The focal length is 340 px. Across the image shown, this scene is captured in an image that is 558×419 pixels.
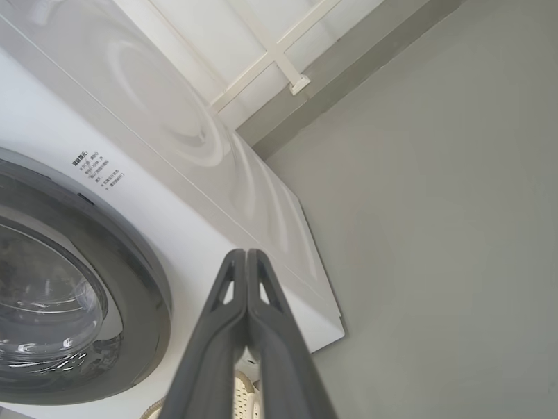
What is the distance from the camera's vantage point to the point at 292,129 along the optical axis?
48.90 inches

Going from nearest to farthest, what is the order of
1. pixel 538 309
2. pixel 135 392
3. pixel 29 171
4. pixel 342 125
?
pixel 29 171 < pixel 538 309 < pixel 135 392 < pixel 342 125

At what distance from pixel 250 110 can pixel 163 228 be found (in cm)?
108.6

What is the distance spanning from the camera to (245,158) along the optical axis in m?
0.76

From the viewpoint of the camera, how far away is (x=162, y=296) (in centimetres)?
41.5

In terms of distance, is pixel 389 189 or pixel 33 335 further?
pixel 389 189

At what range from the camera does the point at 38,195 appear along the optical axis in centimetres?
31.2

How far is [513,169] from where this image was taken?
62.9cm

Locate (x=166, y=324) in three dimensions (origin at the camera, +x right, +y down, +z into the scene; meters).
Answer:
(-0.154, 0.156, 0.443)

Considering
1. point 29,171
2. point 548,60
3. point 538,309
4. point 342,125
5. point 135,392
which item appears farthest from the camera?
point 342,125

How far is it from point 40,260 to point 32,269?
0.076ft

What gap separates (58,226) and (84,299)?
216 millimetres

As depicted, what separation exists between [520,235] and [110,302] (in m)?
0.60

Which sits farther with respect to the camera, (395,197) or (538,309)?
(395,197)

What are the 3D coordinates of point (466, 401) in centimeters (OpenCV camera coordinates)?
(23.7, 24.3, 44.3)

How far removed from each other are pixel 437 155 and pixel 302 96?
0.62m

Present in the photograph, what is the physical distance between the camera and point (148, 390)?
1.977 feet

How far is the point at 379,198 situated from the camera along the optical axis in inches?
31.11

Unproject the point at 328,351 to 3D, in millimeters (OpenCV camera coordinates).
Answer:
(86, 253, 611)

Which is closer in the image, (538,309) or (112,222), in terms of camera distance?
(112,222)

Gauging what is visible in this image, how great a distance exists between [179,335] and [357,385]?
293mm

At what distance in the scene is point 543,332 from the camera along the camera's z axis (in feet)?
1.46

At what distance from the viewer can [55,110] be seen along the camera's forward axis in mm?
310
